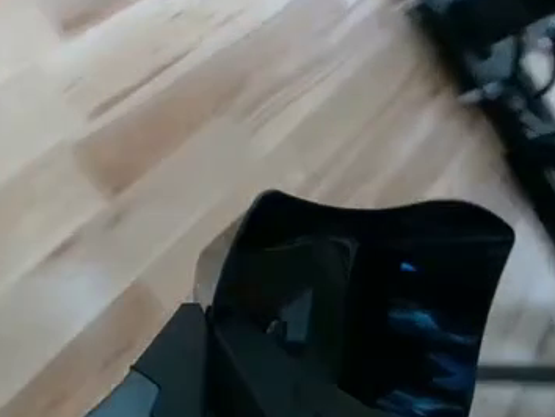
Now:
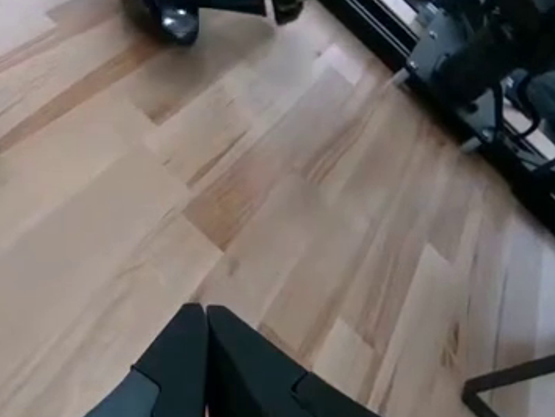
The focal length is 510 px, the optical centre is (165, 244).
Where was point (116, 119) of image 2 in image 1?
[17, 27]
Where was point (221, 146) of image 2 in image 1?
[147, 71]
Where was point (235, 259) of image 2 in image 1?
[123, 209]
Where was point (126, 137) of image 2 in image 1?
[24, 50]
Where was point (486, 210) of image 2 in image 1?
[462, 176]
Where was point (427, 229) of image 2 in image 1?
[377, 192]
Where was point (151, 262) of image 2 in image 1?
[20, 203]
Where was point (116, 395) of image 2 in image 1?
on the gripper
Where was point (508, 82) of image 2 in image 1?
[549, 23]
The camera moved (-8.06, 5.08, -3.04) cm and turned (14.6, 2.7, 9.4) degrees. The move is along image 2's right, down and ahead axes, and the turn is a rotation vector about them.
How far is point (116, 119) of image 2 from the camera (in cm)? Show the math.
Match in image 1: (17, 27)
Lens distortion: small
With the camera's turn undone = (17, 27) rotated by (-14.6, -2.7, -9.4) degrees = (-21, 192)
Parallax in x = -21 - 116 = -137 px
Pixels from centre = -21 - 165 = -186 px
Depth = (focal length · move right - pixels from centre · move ahead) / parallax = (510 · (-8.06) - (-186) · (-3.04)) / (-137) = (-4110.6 - 565.44) / (-137) = -4676.04 / (-137) = 34.1 cm
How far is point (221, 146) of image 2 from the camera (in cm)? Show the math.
Match in image 1: (147, 71)
Lens distortion: small
With the camera's turn undone = (147, 71) rotated by (-14.6, -2.7, -9.4) degrees = (108, 213)
Parallax in x = 108 - 221 = -113 px
Pixels from centre = 108 - 165 = -57 px
Depth = (focal length · move right - pixels from centre · move ahead) / parallax = (510 · (-8.06) - (-57) · (-3.04)) / (-113) = (-4110.6 - 173.28) / (-113) = -4283.88 / (-113) = 37.9 cm
